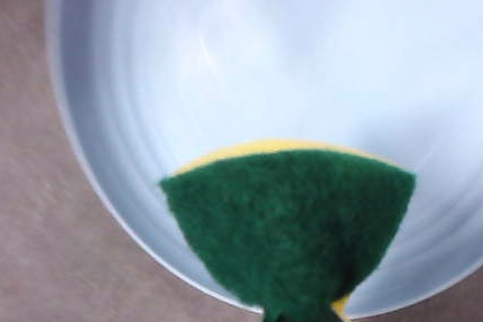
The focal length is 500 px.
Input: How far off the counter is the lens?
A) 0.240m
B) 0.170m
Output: A) 0.240m
